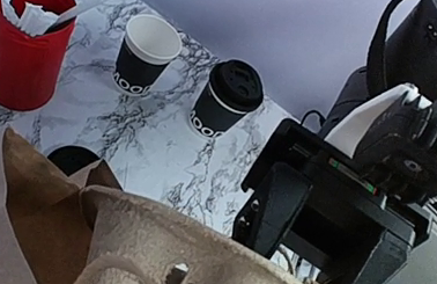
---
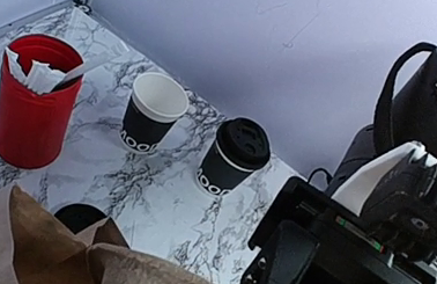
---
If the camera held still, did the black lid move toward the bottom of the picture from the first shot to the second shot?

Yes

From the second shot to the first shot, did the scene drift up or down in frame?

Up

